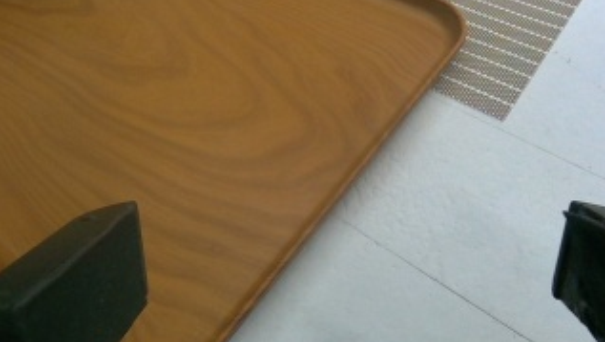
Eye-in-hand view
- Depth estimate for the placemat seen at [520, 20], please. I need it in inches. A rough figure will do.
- Approx. 10 inches.
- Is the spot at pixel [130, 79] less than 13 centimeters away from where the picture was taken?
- No.
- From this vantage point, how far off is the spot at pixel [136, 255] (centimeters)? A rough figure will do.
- Approx. 8 centimeters.
